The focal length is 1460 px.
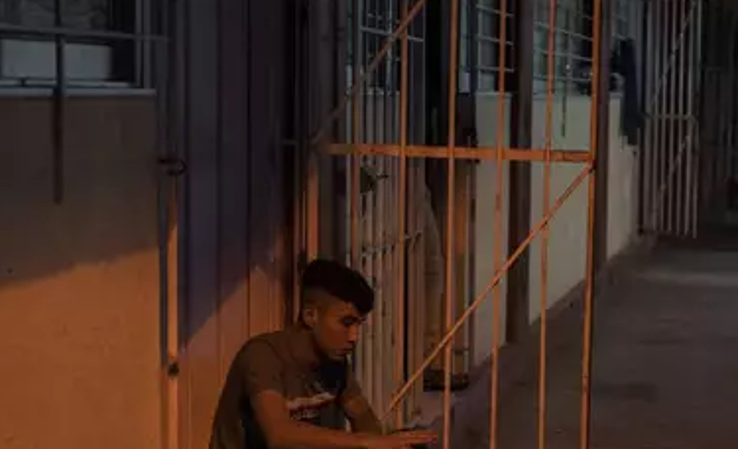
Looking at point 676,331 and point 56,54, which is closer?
point 56,54

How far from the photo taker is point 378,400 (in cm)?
610

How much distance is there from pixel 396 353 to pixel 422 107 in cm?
117

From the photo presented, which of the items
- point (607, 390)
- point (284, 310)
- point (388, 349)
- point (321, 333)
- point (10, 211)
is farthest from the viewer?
point (607, 390)

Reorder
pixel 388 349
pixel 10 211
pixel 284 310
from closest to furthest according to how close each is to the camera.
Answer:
pixel 10 211 → pixel 284 310 → pixel 388 349

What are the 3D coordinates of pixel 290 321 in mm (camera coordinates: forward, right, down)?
(5138, -276, 342)

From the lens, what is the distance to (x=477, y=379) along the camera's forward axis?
7.20m

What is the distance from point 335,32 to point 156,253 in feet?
5.57

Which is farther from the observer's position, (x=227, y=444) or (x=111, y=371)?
(x=227, y=444)

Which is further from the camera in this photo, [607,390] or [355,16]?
[607,390]

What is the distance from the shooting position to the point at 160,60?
13.3 ft

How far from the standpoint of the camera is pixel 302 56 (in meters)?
5.08

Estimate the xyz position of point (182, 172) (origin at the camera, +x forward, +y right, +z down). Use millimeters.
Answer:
(4023, -508, -141)

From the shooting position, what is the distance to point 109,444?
11.8 ft

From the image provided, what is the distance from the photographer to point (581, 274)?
11.3 meters

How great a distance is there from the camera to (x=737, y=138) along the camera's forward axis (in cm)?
2451

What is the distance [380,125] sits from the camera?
241 inches

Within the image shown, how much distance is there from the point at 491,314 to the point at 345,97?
116 inches

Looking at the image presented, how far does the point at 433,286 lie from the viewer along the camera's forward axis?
693 centimetres

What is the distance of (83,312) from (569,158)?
1802mm

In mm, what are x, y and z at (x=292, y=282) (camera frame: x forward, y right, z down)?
(5128, -268, 204)

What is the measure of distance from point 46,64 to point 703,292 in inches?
347

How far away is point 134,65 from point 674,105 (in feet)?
38.4
